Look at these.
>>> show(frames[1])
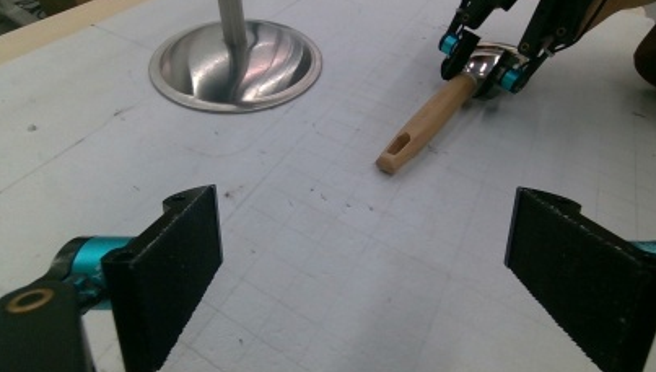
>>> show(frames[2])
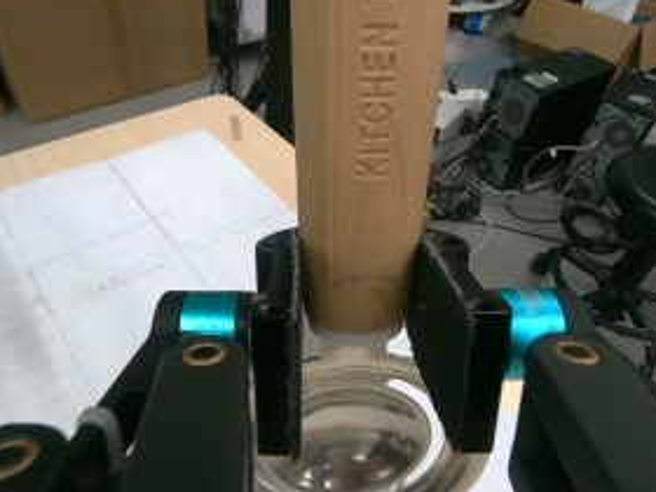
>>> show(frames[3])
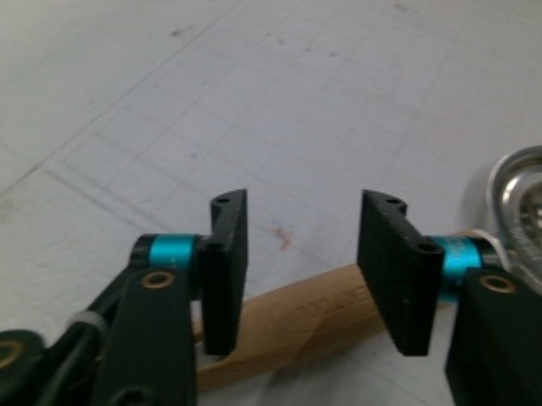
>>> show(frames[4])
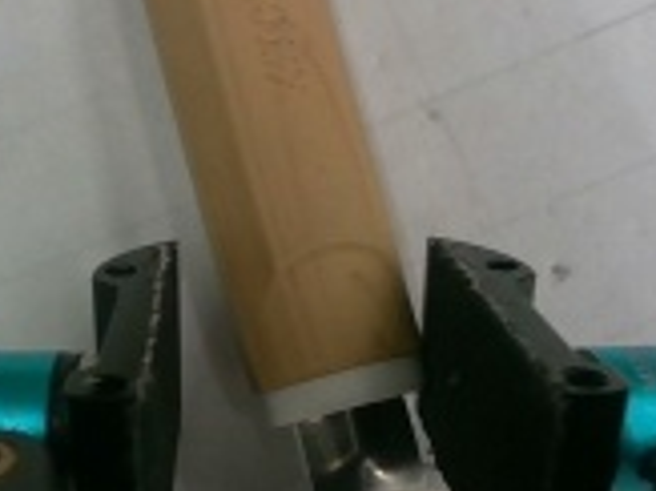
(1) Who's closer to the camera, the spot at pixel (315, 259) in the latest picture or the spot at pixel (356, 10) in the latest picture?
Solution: the spot at pixel (315, 259) in the latest picture
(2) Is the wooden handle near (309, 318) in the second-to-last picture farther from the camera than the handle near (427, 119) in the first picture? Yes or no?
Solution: no
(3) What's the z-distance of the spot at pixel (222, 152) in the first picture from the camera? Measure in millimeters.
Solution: 246 mm
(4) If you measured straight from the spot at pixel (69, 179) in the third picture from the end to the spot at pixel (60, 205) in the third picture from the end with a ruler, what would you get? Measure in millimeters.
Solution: 47 mm
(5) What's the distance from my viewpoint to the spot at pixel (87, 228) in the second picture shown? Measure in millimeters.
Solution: 508 mm
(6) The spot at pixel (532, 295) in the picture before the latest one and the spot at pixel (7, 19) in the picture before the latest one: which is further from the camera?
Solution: the spot at pixel (7, 19) in the picture before the latest one
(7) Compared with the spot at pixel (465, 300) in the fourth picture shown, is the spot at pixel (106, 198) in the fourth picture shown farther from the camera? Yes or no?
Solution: yes
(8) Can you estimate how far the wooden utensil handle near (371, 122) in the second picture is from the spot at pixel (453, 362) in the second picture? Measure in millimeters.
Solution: 41 mm
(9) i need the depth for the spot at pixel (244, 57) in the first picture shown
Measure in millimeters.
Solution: 311 mm
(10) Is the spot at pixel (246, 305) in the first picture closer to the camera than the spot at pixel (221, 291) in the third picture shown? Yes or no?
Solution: no
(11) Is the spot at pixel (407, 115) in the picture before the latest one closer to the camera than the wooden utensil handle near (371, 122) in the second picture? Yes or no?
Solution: no
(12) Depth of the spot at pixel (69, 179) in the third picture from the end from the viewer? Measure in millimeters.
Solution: 562 mm
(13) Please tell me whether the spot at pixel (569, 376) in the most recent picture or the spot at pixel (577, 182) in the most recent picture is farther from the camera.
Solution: the spot at pixel (577, 182) in the most recent picture
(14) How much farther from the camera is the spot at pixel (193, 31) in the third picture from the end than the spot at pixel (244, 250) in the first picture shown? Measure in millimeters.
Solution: 1727 mm
